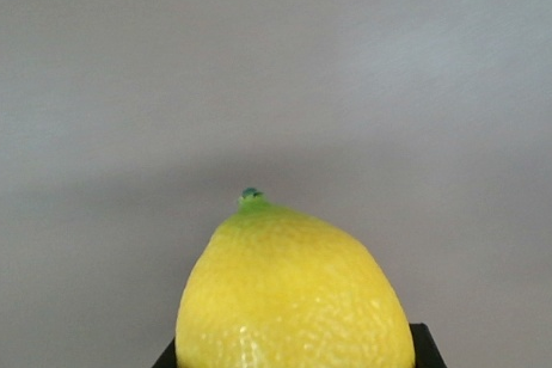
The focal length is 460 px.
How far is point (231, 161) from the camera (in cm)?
29.0
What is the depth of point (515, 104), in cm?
28.2
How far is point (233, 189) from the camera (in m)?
0.29
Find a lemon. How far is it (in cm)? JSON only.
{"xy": [298, 362], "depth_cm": 10.5}
